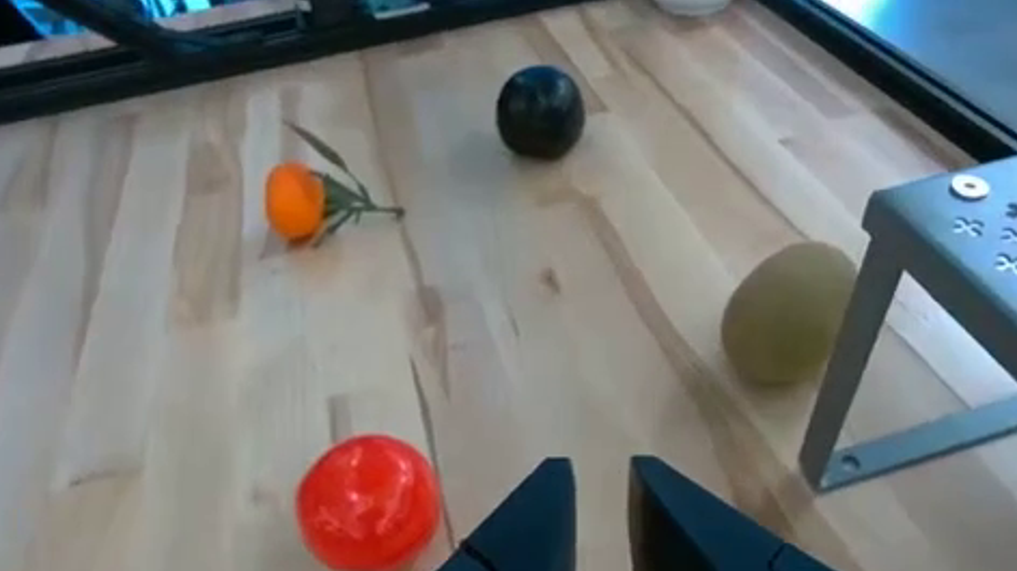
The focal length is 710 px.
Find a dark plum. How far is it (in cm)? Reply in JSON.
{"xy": [541, 110], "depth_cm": 44.2}
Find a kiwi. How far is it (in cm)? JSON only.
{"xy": [789, 311], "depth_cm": 29.9}
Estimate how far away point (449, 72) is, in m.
0.57
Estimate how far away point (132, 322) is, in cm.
39.7
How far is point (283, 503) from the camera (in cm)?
30.5
